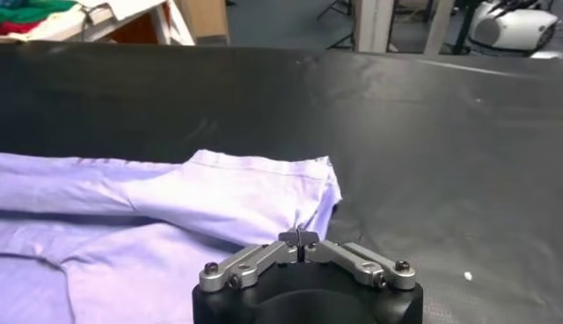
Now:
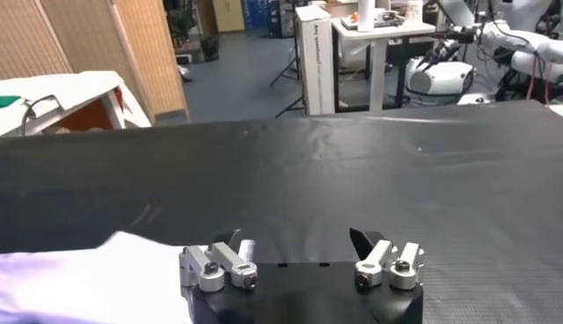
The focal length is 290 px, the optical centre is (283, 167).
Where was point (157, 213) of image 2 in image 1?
[213, 127]
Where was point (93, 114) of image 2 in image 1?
[140, 29]
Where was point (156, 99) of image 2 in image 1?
[198, 21]
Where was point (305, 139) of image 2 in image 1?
[358, 76]
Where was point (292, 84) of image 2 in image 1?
[341, 20]
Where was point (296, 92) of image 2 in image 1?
[343, 28]
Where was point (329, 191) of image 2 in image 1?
[377, 129]
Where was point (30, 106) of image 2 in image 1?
[87, 12]
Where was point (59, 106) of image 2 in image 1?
[113, 15]
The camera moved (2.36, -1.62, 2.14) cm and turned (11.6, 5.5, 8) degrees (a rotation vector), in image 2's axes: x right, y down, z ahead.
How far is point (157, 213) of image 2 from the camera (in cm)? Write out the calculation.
Same point in image 1: (213, 127)
Lens distortion: small
Corrected for the turn = (213, 127) rotated by (-11.6, -5.5, -8) degrees = (182, 198)
Shift in x = 182 − 157 = 25 px
Pixels from centre = 182 − 283 = -101 px
Depth = (focal length × move right − pixels from centre × move ahead) ÷ shift = (290 × 2.36 − (-101) × 2.14) ÷ 25 = (684.4 − (-216.14)) ÷ 25 = 900.54 ÷ 25 = 36.0 cm
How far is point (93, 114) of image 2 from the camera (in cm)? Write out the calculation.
Same point in image 1: (140, 29)
Lens distortion: small
Corrected for the turn = (140, 29) rotated by (-11.6, -5.5, -8) degrees = (101, 112)
Shift in x = 101 − 93 = 8 px, too small to triangulate
Depth by eye ≈ 118.8 cm
